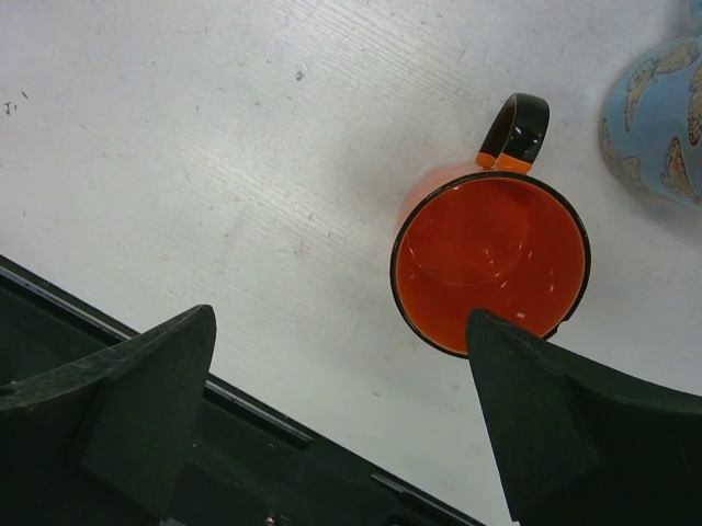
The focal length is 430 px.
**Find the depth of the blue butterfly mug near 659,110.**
Roughly 18.4cm.

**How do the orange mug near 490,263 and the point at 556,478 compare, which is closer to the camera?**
The point at 556,478.

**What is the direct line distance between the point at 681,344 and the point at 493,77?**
Roughly 21.1cm.

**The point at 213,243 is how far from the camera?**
Roughly 29.6cm.

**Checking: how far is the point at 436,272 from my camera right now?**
Roughly 27.7cm.

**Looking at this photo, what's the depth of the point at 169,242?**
Roughly 30.0cm.

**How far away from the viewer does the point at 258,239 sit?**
Roughly 29.1cm.

